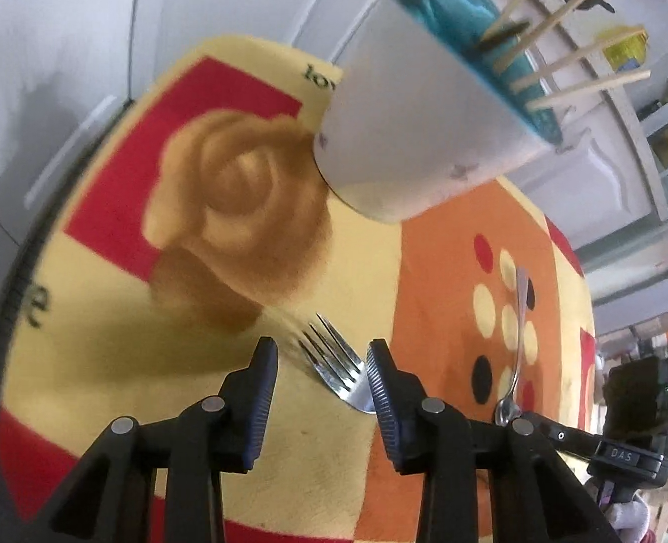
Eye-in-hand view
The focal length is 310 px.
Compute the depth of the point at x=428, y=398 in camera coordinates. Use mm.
82 mm

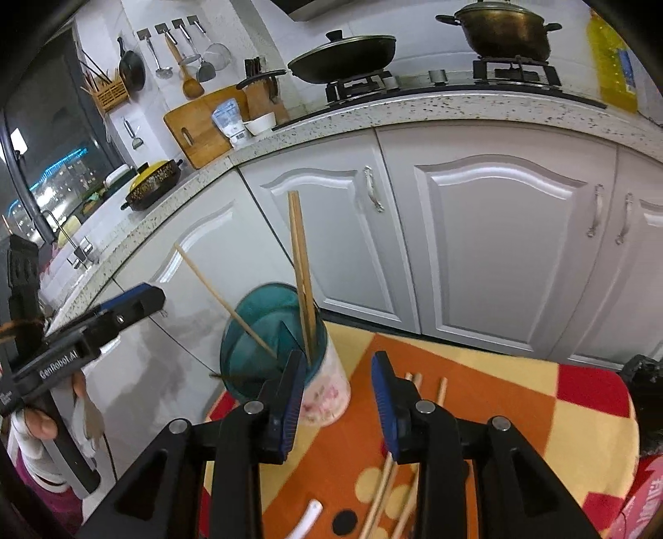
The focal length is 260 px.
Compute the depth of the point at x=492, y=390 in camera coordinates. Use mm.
237 mm

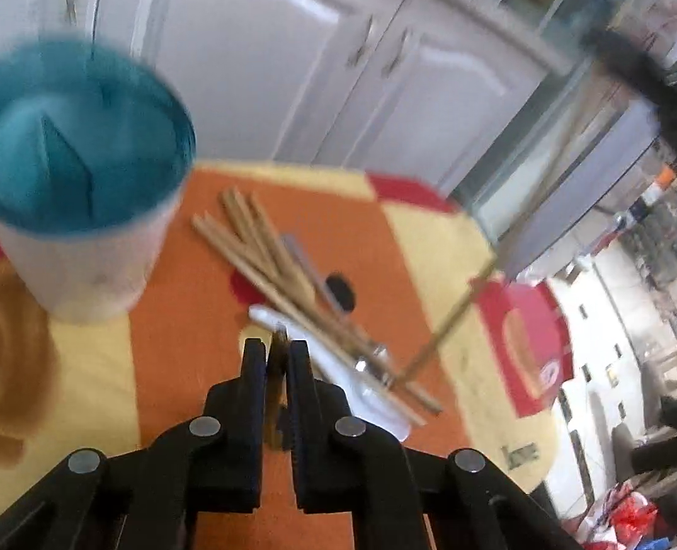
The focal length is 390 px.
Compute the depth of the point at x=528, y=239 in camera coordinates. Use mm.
889 mm

